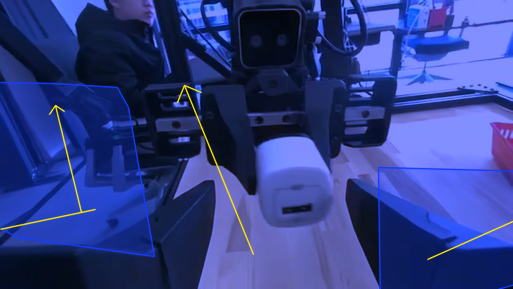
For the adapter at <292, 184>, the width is 3.0 centimetres.
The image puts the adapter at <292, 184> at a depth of 10.1 centimetres.
